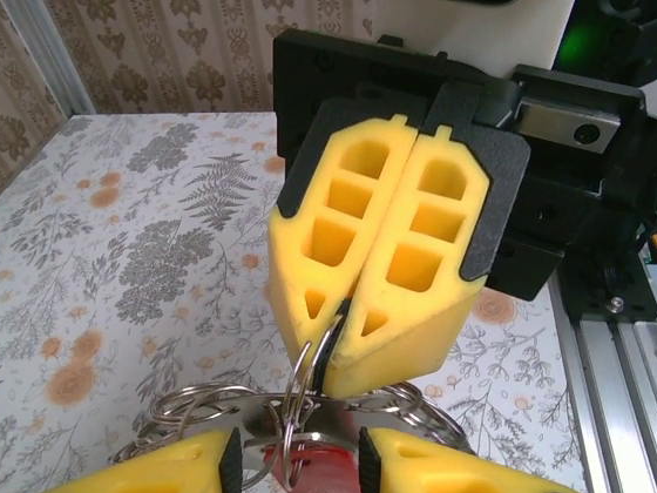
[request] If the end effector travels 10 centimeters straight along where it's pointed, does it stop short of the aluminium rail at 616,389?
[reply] yes
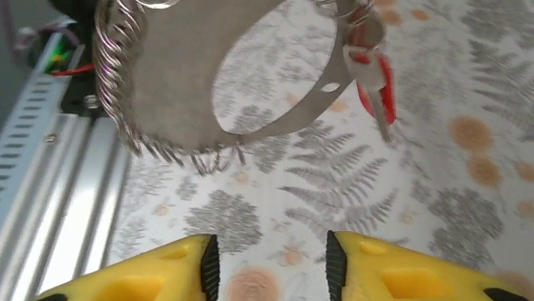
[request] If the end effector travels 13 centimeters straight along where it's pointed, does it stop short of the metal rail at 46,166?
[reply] yes
